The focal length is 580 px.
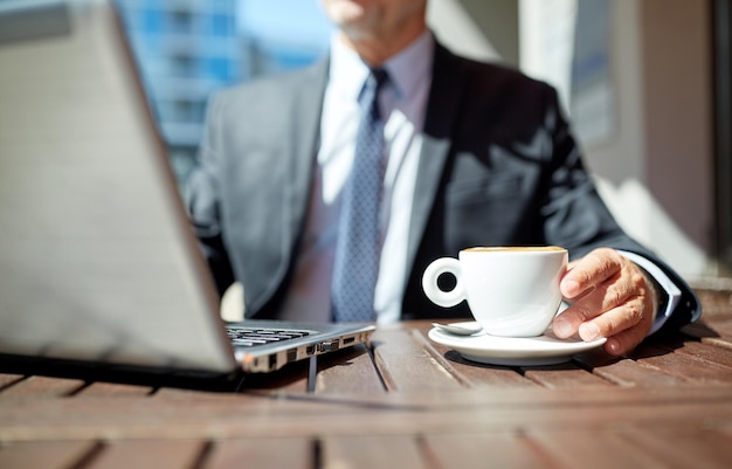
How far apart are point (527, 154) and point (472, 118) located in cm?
15

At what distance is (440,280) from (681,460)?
1.15 metres

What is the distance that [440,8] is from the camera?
2.48 m

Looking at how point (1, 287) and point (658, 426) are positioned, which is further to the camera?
point (1, 287)

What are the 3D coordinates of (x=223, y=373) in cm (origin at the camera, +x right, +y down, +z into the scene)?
(-10, 10, 40)

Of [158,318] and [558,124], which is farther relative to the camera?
[558,124]

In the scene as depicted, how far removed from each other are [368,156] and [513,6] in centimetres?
206

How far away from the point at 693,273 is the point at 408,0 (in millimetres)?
1767

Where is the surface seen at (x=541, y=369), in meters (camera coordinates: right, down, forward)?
(0.16, 0.12, 0.52)

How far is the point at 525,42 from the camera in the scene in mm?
3037

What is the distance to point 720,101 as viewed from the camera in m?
2.32

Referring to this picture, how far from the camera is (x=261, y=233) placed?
1292 mm

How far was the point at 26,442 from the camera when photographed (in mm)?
338

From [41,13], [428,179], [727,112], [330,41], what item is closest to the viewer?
[41,13]

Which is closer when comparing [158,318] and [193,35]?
[158,318]

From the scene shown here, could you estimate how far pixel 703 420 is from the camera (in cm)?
36

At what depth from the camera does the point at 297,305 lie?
4.18 feet

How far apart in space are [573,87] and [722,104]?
72cm

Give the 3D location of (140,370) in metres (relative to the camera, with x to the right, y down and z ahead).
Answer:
(-0.17, 0.10, 0.44)

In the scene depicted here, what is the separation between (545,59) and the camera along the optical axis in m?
3.11

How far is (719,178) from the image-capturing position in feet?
7.62

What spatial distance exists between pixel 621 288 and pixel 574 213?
0.60 m

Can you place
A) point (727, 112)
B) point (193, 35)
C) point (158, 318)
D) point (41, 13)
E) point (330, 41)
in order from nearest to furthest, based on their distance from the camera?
point (41, 13), point (158, 318), point (330, 41), point (727, 112), point (193, 35)
